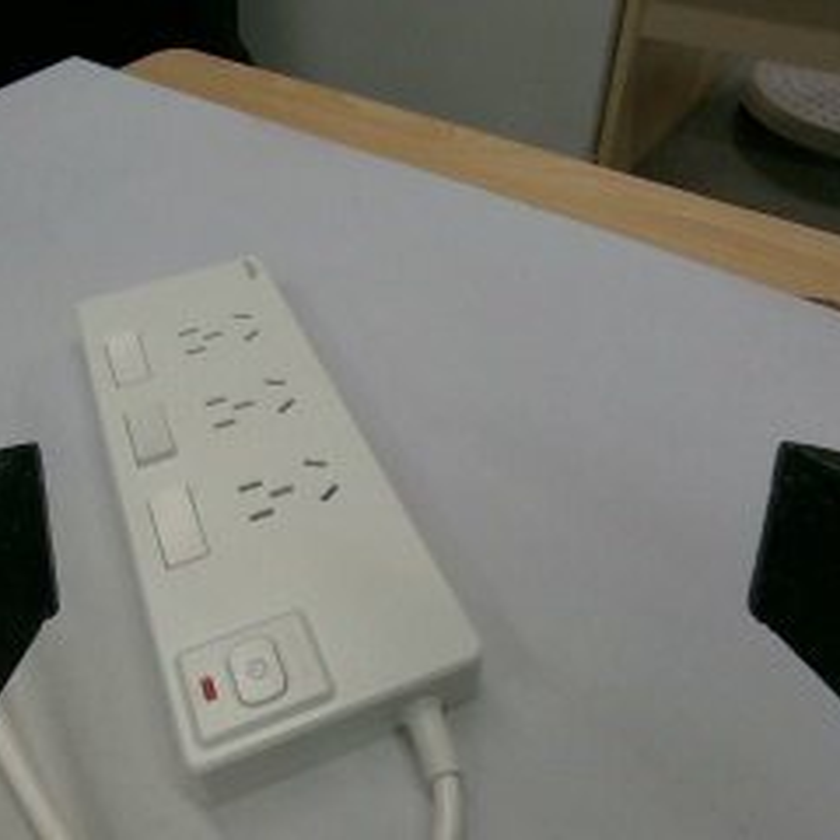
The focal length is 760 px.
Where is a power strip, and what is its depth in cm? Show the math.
Position in the image: (267, 509)
Edges: (136, 553), (386, 488)
Size in pixels = √((386 − 136)² + (553 − 488)²) = 258 px
Physical size ≈ 8.2 cm
Distance from the camera = focal length × physical size ÷ size in pixels = 760 × 8.2 ÷ 258 = 24.2 cm
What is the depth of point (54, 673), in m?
0.237
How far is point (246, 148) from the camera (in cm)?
47.3
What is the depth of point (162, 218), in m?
0.423
